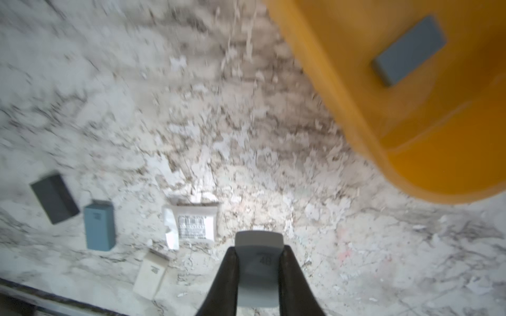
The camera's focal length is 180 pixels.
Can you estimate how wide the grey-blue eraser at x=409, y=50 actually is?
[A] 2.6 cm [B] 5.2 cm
A
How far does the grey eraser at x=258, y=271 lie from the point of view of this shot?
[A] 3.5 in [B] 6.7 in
A
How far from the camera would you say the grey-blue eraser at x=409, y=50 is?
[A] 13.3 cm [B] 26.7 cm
A
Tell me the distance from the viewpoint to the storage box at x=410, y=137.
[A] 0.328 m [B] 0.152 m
B
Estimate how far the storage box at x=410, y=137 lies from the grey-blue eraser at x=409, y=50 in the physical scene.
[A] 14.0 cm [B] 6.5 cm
B
